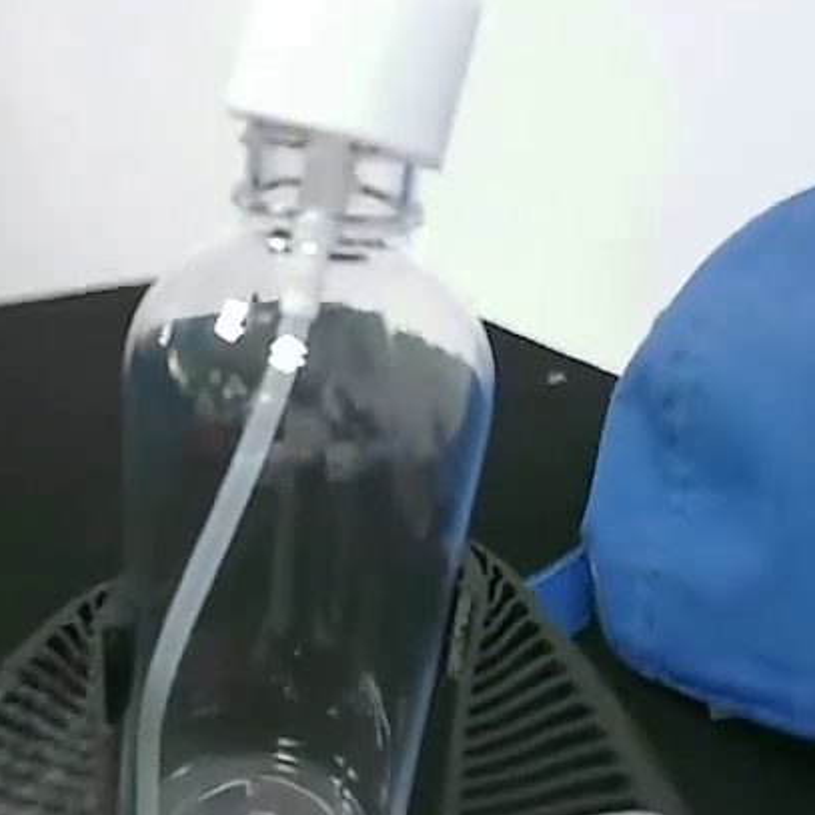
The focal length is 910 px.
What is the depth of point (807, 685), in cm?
18.5
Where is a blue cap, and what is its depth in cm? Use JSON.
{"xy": [803, 471], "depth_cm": 18.9}
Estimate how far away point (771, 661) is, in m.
0.19
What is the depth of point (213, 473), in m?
0.11
